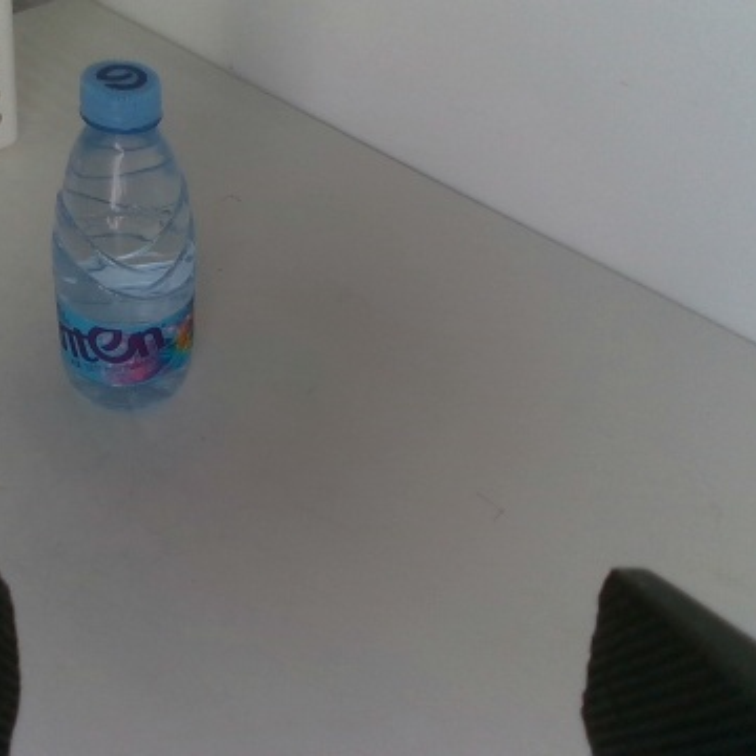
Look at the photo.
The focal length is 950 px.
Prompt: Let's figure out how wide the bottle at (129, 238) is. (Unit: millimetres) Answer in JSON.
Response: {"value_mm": 62}

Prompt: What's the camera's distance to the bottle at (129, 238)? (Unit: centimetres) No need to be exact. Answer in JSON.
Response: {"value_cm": 40}

